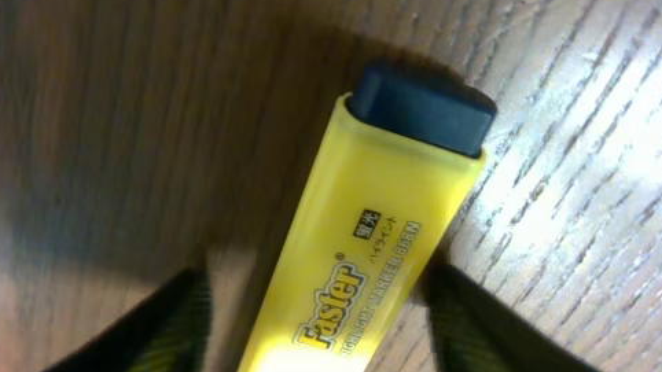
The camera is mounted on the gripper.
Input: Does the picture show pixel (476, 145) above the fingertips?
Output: yes
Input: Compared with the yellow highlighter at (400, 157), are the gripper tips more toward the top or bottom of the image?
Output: bottom
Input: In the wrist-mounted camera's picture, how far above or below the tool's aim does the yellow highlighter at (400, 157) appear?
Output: 4 centimeters up
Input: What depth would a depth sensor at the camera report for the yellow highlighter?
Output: ~7 centimeters
